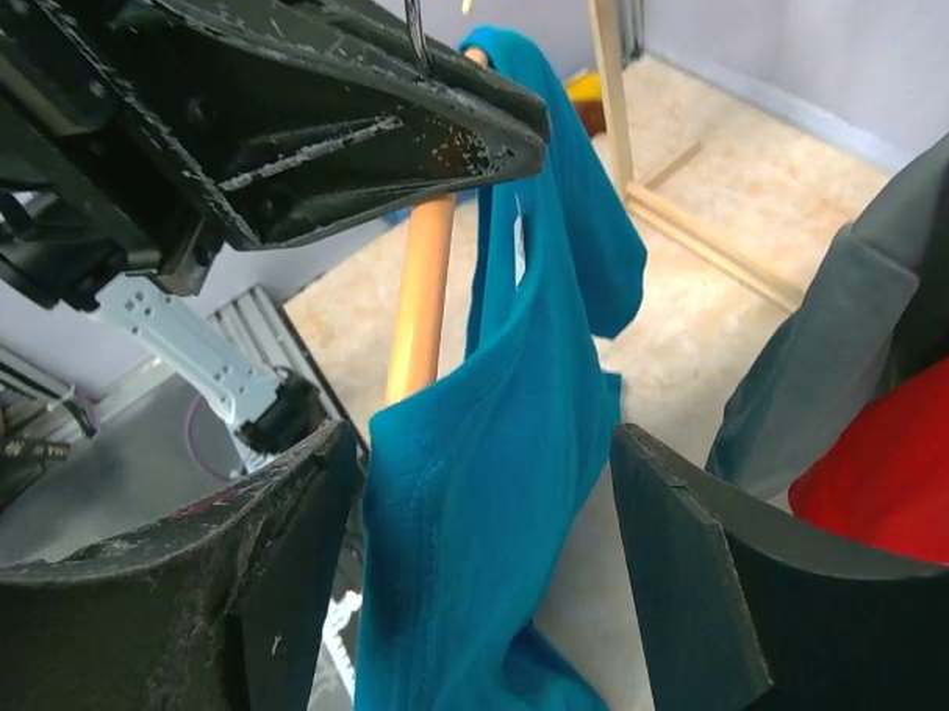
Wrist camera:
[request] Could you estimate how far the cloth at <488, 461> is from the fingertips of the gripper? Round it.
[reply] 3 centimetres in a straight line.
